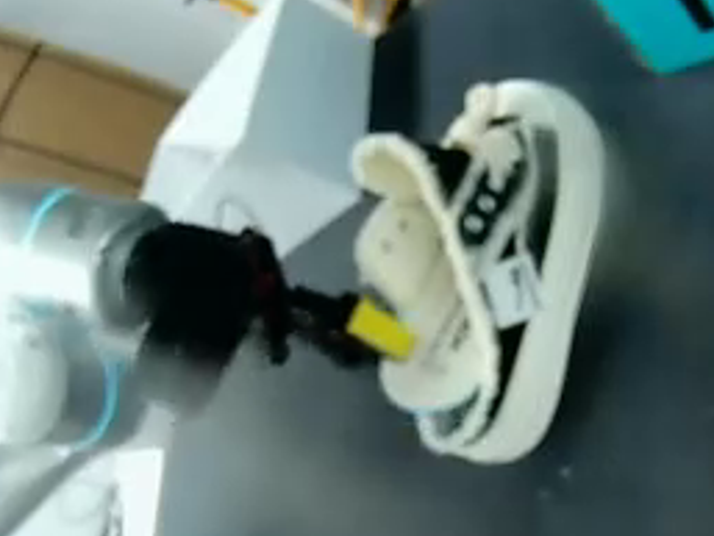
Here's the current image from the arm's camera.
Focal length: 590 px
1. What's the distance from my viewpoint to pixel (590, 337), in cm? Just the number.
32.3
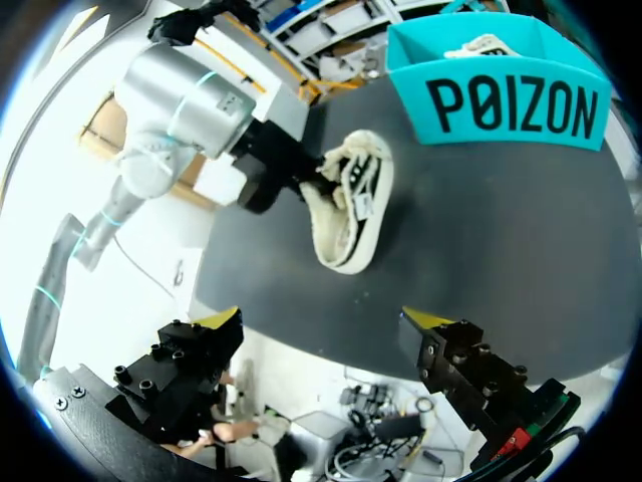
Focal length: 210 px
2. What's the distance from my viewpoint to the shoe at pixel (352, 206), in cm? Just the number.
27.3
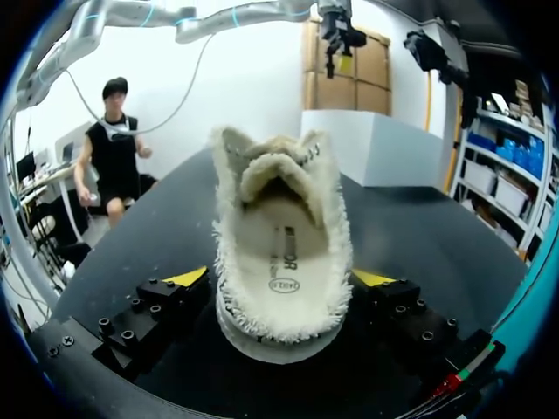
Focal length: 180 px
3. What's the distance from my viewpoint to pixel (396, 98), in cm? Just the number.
119.2
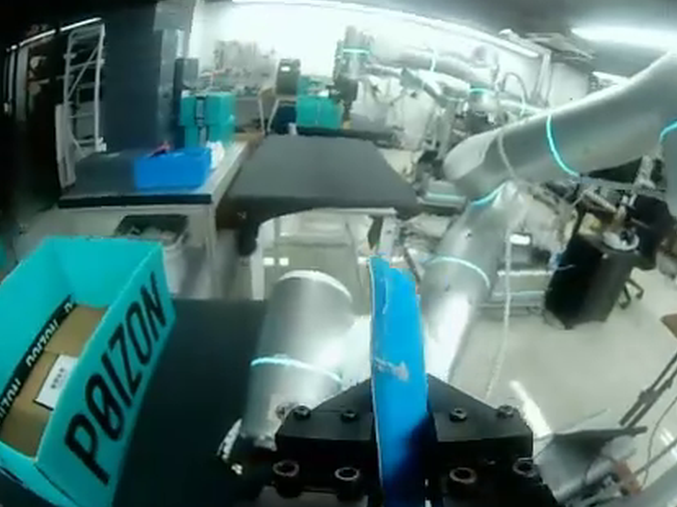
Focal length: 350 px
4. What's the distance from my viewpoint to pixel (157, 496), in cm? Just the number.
29.7
